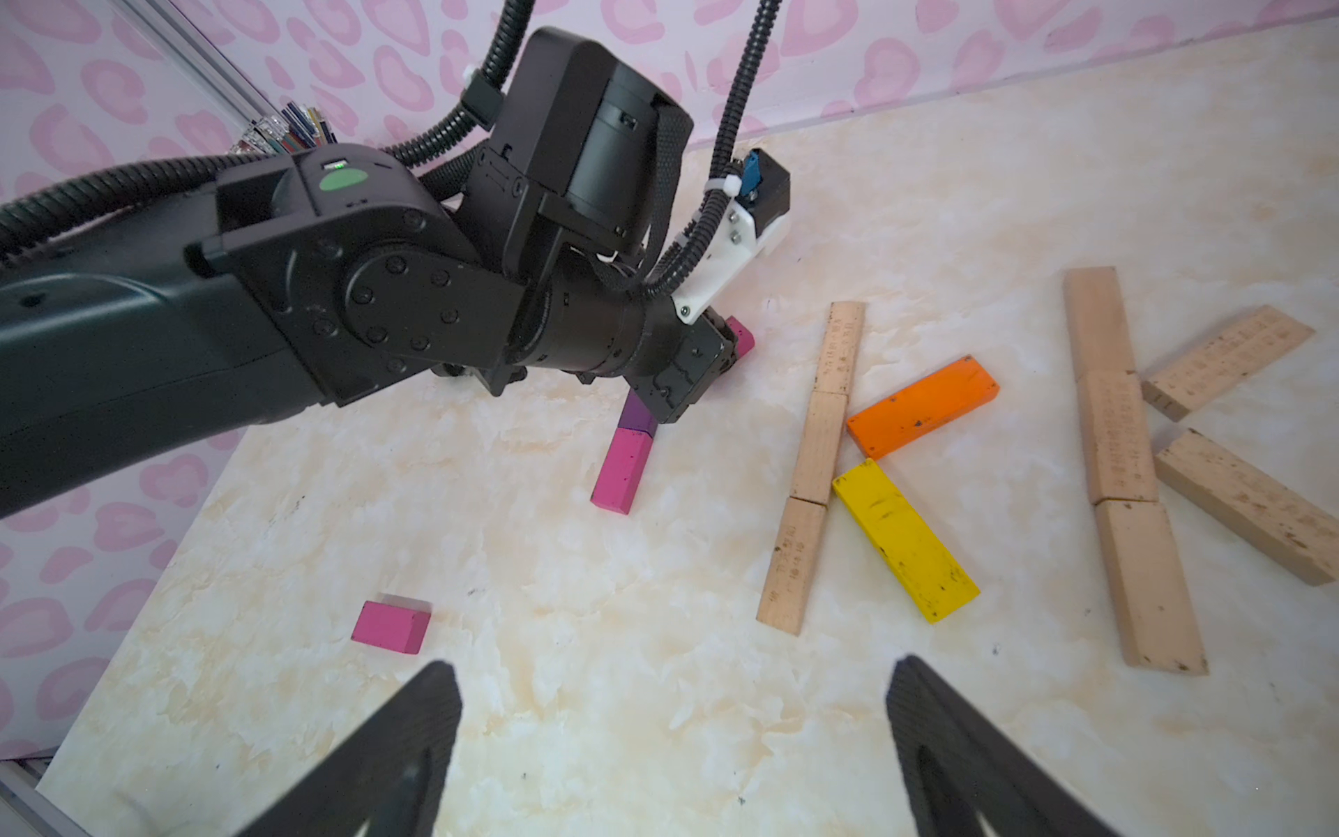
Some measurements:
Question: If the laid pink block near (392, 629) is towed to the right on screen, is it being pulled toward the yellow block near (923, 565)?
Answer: yes

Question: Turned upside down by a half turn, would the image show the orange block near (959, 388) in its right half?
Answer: no

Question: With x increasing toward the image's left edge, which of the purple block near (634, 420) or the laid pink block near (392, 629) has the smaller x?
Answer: the purple block

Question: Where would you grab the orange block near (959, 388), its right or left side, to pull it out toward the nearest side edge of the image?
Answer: right

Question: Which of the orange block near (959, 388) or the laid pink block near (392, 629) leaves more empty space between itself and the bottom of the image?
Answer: the orange block

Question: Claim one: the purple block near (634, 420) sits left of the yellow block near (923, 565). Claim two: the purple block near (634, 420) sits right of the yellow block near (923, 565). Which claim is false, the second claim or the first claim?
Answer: the second claim

